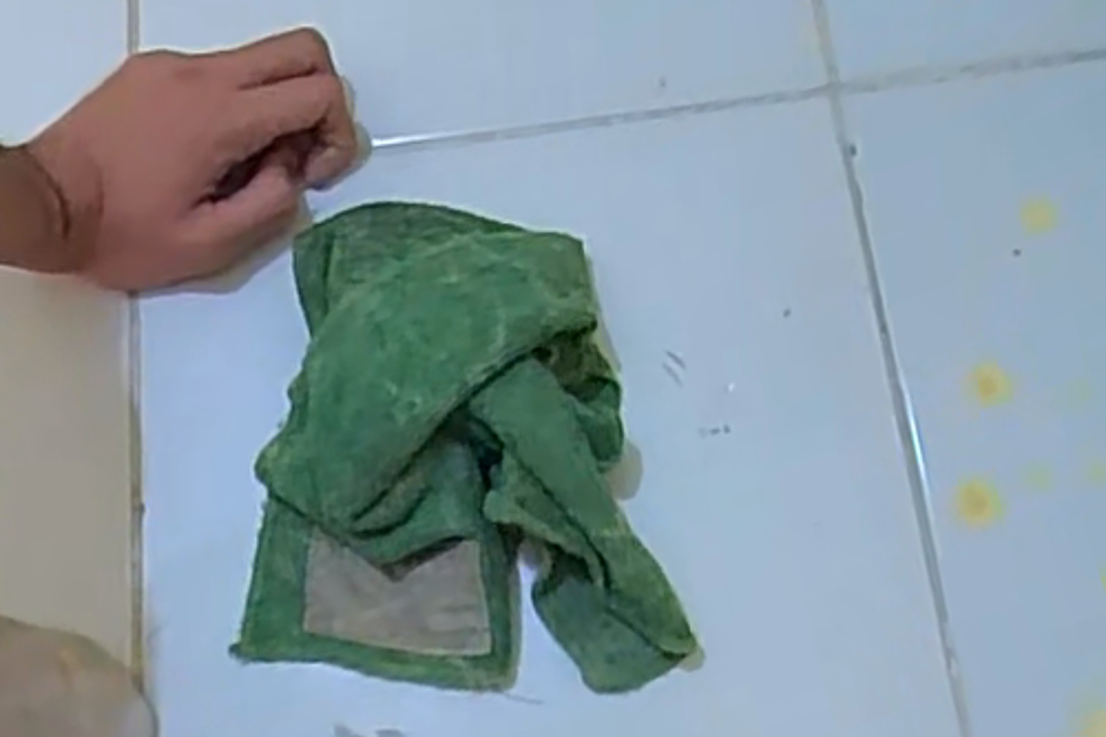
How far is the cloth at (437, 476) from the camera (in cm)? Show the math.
Opposite edges: (462, 209), (462, 689)
True size: about 17.7 cm
Size in the image = 689 - 209 = 480 px
Focal length: about 1290 px
Distance from the camera = focal length * true size / size in the image = 1290 * 17.7 / 480 = 47.6 cm
